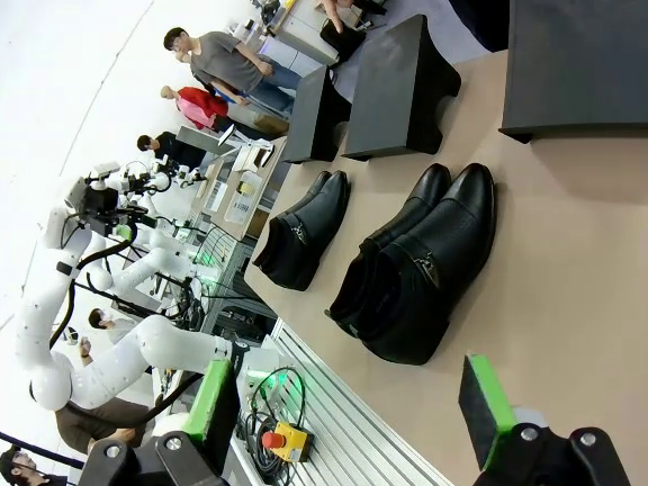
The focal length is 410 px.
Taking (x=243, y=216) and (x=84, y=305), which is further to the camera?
(x=84, y=305)

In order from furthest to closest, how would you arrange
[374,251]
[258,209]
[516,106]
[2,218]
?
[2,218] > [258,209] > [374,251] > [516,106]

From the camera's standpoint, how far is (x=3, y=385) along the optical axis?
2.803m

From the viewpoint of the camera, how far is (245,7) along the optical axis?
3.336 metres

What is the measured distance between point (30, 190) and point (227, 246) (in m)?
2.237

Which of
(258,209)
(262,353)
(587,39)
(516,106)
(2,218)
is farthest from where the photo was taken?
(2,218)

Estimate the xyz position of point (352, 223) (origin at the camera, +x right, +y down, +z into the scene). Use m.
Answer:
(0.056, -0.039, 0.794)

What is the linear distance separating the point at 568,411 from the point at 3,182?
389.6 centimetres

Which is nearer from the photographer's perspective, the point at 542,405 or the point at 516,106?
the point at 542,405

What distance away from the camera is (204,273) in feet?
7.277

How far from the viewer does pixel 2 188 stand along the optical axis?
2.716m

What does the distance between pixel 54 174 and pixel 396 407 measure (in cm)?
349.0

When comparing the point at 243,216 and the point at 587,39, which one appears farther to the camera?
the point at 243,216

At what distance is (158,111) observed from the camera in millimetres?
3206

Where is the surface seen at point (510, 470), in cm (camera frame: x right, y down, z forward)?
(4.4, 5.3, 7.8)

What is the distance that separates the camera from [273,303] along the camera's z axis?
978mm

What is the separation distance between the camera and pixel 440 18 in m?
2.494

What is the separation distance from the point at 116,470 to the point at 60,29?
3.972 metres

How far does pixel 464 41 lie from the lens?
2.126 m

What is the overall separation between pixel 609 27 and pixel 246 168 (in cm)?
187.0

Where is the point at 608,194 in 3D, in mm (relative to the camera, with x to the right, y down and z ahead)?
(291, -53, 346)

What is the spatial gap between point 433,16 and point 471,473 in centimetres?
300.0

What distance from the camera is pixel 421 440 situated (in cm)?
43.4
